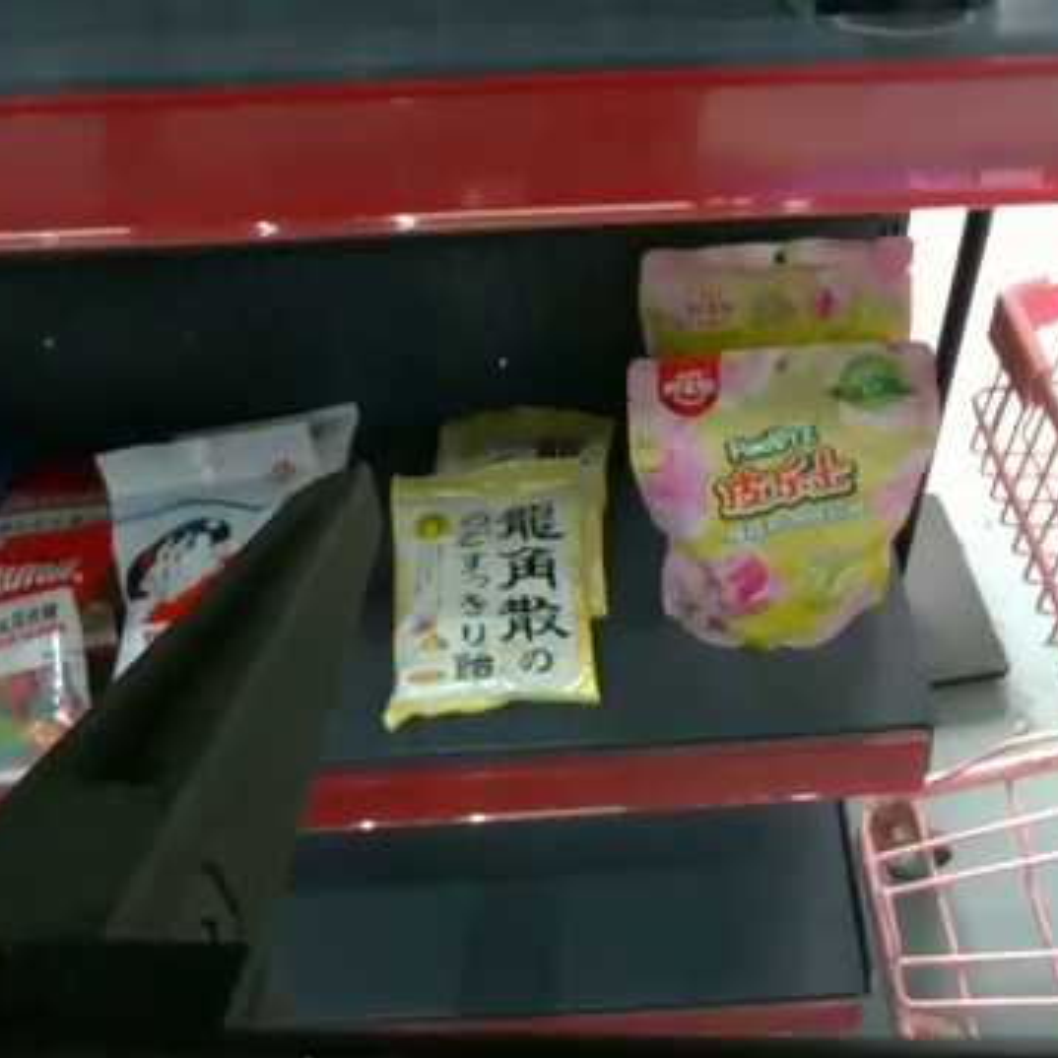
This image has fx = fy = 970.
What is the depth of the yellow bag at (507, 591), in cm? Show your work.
Real span ≈ 12.2 cm
Endpoints: (397, 599), (583, 586)
Apparent span = √((583 − 397)² + (599 − 586)²) = 186 px
Depth = focal length × real span / apparent span = 970 × 12.2 / 186 = 63.6 cm
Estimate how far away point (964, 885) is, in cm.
104.1
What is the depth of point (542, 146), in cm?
31.0
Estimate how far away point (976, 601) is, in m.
1.251
